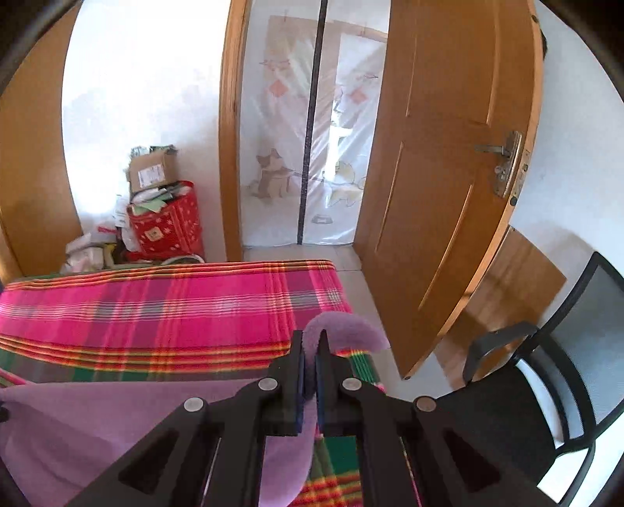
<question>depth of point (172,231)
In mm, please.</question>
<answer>871 mm</answer>
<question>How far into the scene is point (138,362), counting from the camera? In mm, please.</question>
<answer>194 mm</answer>
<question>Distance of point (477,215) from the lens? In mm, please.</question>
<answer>538 mm</answer>
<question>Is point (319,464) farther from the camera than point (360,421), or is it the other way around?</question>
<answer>point (319,464)</answer>
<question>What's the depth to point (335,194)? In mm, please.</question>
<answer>1498 mm</answer>
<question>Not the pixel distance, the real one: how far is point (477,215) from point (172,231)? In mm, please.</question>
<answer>1095 mm</answer>
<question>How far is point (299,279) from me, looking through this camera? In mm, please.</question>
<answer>326 mm</answer>
